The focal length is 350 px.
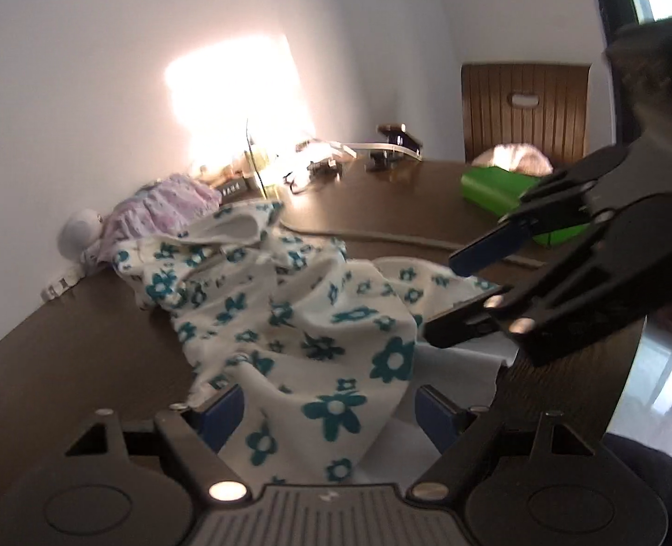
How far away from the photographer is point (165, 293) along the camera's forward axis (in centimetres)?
31.8

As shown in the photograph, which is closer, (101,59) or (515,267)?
(515,267)

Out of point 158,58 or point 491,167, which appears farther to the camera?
point 158,58

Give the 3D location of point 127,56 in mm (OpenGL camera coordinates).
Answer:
(-465, 515, -568)

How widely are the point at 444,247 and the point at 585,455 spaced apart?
277 mm

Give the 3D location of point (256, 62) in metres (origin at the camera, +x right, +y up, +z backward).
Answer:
(-0.198, 0.551, -0.758)

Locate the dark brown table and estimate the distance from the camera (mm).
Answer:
(75,368), 327 mm

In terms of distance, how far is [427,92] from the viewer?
1094 millimetres

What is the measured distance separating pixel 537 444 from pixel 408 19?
130.6 cm

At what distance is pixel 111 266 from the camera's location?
612mm

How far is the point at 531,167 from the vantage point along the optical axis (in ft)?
2.050

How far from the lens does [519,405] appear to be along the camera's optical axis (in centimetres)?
16.2

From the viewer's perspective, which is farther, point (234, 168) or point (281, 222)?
point (234, 168)

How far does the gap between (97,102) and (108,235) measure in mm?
319

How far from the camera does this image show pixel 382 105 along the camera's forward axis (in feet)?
3.315

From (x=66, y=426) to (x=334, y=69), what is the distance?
3.340ft

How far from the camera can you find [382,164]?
0.626m

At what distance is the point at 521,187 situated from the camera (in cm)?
33.6
